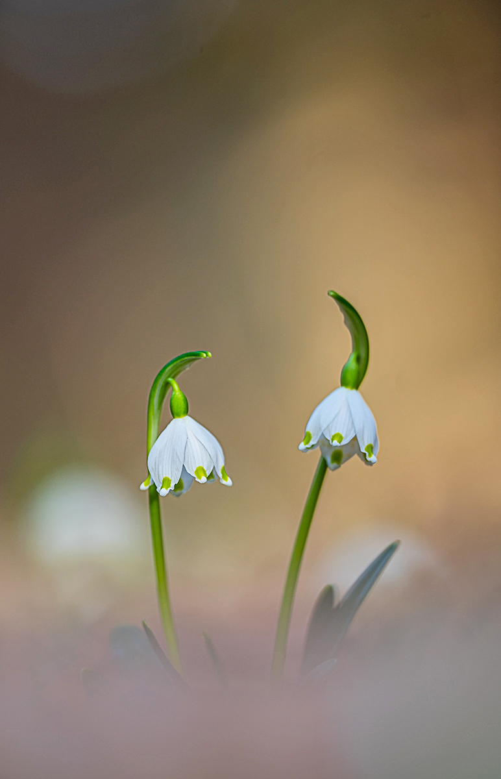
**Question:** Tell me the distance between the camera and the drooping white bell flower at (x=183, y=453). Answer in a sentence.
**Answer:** Relative to the camera, the drooping white bell flower at (x=183, y=453) sits at a depth of 17.6 centimeters.

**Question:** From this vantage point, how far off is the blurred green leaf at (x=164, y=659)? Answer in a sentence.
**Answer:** Relative to the camera, the blurred green leaf at (x=164, y=659) sits at a depth of 18.5 centimeters.

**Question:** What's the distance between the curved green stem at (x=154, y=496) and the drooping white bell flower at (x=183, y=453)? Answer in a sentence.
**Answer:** Between the curved green stem at (x=154, y=496) and the drooping white bell flower at (x=183, y=453), the distance is 1.9 centimeters.

